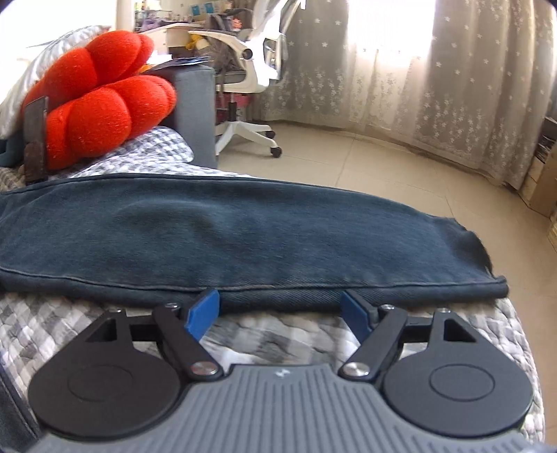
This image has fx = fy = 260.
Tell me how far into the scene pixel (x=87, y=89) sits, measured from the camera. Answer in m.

about 0.359 meters

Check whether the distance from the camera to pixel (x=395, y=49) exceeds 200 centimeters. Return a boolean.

false

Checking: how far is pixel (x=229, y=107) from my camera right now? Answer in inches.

about 51.4 inches

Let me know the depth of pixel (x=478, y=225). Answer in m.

about 0.982 meters

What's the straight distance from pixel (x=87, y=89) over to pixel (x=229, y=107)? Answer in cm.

about 103.1 centimeters

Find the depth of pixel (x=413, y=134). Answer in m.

about 1.550 meters

